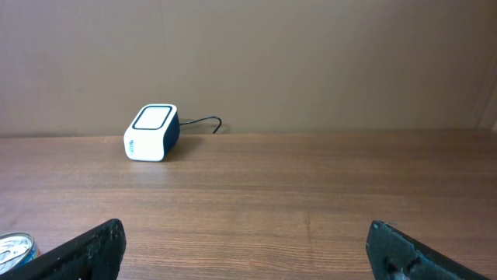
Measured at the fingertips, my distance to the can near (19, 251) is 33.8 centimetres.
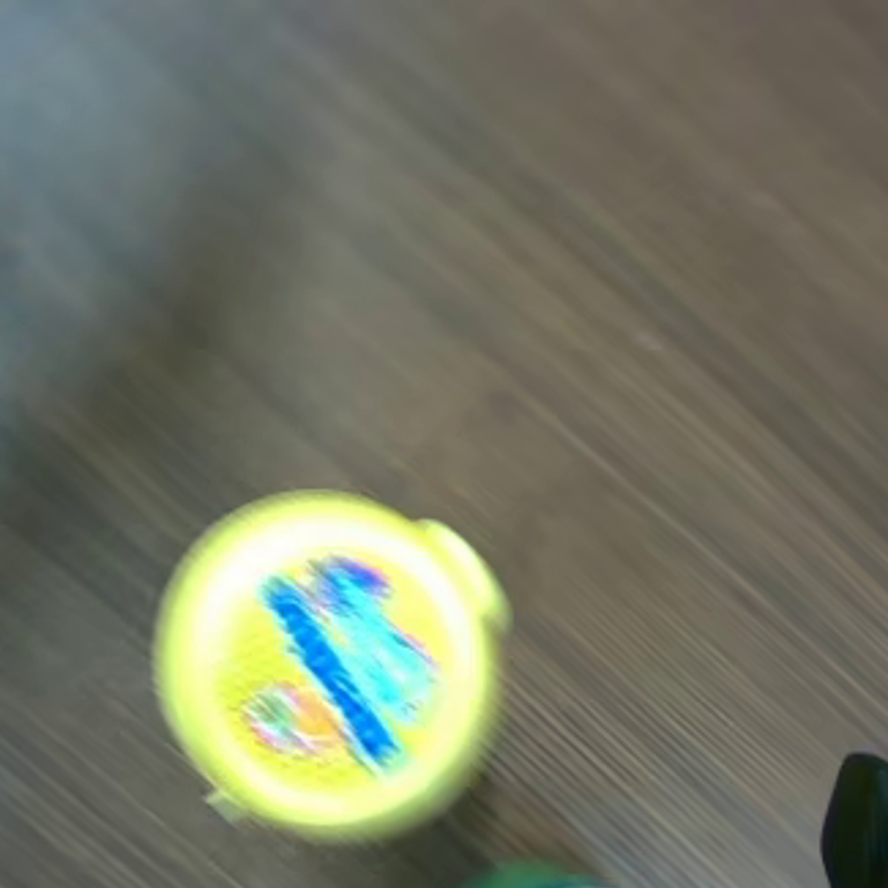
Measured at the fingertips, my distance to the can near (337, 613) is 5.1 centimetres.
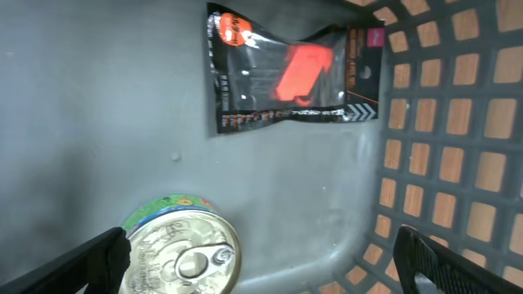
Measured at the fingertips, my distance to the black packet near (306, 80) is 13.3 centimetres.
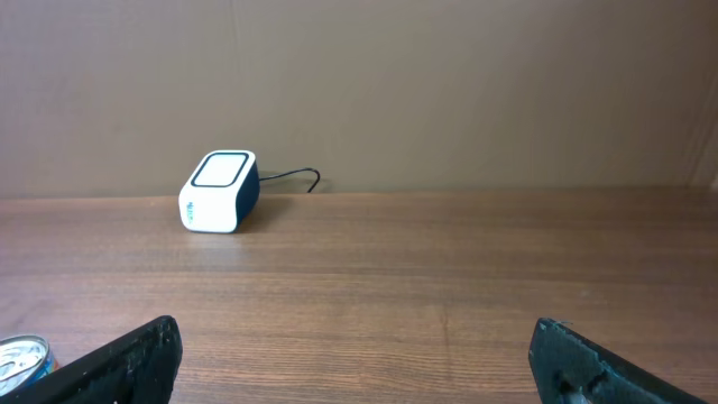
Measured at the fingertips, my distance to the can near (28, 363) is 34.0 centimetres.
